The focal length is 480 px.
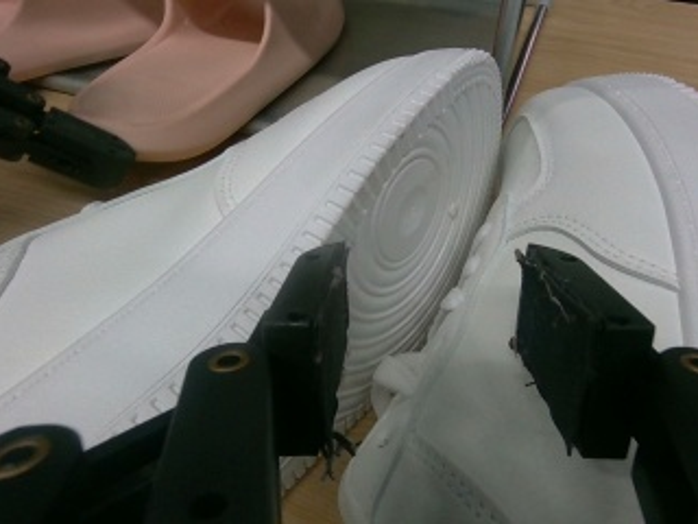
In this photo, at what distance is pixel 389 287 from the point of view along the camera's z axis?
0.160 m

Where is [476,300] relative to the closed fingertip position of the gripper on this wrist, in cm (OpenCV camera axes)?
(1.9, 0.5, 2.5)

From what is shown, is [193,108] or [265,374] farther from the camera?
[193,108]

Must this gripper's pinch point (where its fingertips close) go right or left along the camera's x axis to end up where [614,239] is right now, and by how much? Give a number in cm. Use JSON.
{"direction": "right", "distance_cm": 5.1}

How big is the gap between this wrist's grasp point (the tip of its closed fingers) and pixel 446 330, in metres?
0.031

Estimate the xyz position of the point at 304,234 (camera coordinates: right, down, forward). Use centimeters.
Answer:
(-1.1, -0.7, 12.6)

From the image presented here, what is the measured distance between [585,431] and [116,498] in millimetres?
67

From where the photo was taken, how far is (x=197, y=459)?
0.176ft

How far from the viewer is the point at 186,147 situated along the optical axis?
28.7 centimetres

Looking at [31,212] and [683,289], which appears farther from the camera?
[31,212]

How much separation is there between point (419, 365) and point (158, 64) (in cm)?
27.7

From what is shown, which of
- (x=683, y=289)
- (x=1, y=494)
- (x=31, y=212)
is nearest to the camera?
(x=1, y=494)

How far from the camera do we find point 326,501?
0.170 meters

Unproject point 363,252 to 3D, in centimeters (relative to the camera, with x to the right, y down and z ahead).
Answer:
(0.5, -0.3, 14.1)

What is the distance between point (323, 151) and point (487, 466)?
0.093m

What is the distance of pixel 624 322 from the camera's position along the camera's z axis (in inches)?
2.64

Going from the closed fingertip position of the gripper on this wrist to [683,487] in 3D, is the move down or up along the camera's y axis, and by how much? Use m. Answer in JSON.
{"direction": "down", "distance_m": 0.019}

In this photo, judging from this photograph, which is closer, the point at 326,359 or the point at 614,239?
the point at 326,359

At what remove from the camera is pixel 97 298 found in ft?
0.427

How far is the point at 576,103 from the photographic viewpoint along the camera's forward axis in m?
0.164

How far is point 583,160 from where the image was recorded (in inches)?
5.55

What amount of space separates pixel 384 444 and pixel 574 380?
2.28 inches

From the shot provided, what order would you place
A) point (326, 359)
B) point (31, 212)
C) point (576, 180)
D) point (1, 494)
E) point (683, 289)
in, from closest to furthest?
point (1, 494) < point (326, 359) < point (683, 289) < point (576, 180) < point (31, 212)

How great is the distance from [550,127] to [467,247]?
0.191ft

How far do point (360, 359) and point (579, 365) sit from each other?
96mm

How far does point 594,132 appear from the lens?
14.7cm

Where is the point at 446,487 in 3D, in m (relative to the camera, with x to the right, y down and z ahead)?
(0.021, 0.048, 0.099)
